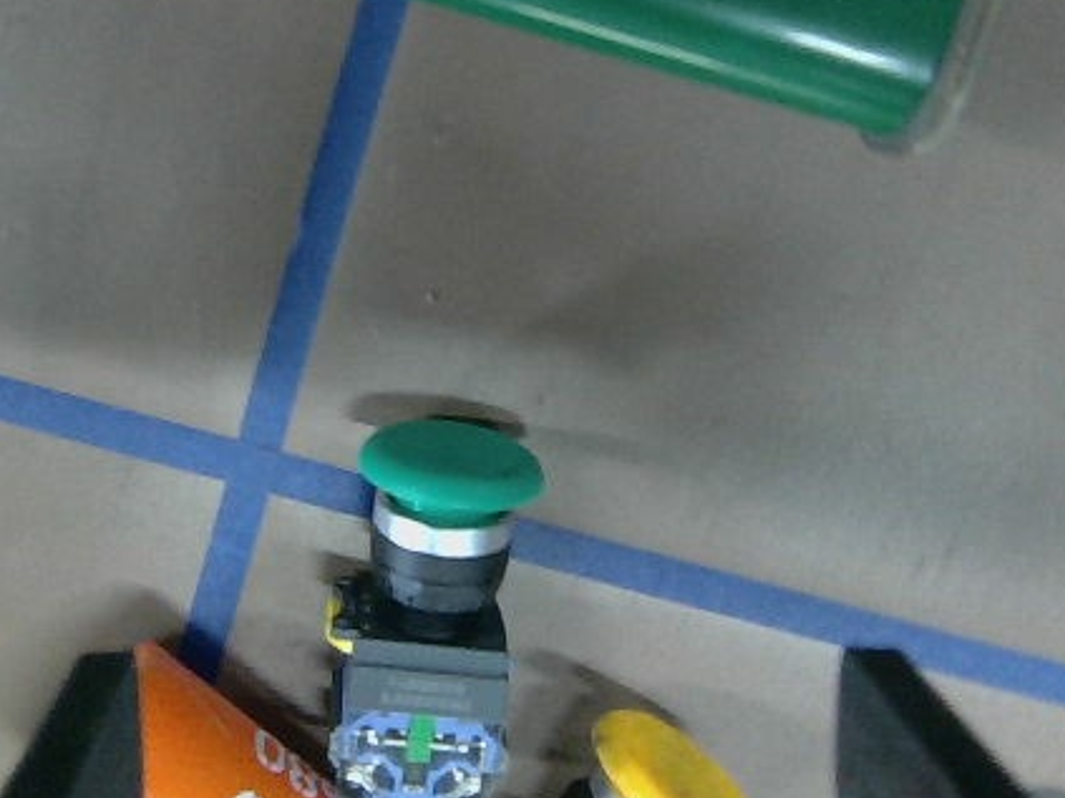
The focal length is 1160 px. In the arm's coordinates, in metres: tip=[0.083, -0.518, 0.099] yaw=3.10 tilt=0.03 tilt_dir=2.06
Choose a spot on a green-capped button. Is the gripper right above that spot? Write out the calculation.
Green-capped button: pixel (451, 472)
Where the gripper would land: (461, 496)
Error right in the picture ≈ -0.001 m
Error up in the picture ≈ 0.004 m
Picture right, in the arm's axes = (cos(yaw), sin(yaw)) = (cos(3.10), sin(3.10)) = (-0.999, 0.042)
Picture up, in the arm's axes = (-sin(yaw), cos(yaw)) = (-0.042, -0.999)
Move = error right * picture right + error up * picture up = -0.001 * (-0.999, 0.042) + 0.004 * (-0.042, -0.999) = (0.001, -0.004) m
Target = tip + move = (0.083, -0.518) + (0.001, -0.004) = (0.084, -0.522) m
Length of the move = sqrt(0.001^2 + (-0.004)^2) = 0.004 m
Lined up (within 0.02 m)? 0.004 < 0.02, so yes
